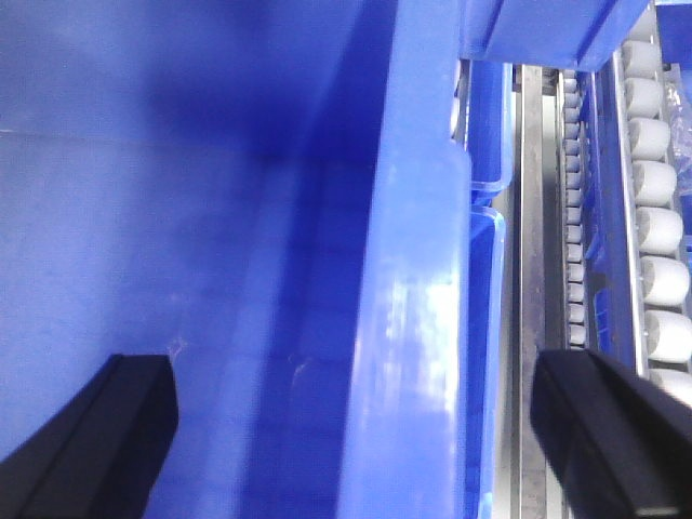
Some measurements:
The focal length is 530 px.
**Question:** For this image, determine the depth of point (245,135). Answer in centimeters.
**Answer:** 30.2 cm

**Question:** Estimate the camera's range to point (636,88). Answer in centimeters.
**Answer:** 38.2 cm

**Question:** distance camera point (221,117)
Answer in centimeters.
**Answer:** 29.5 cm

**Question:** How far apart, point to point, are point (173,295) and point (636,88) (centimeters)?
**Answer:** 34.1 cm

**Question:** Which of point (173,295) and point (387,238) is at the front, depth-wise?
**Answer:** point (387,238)

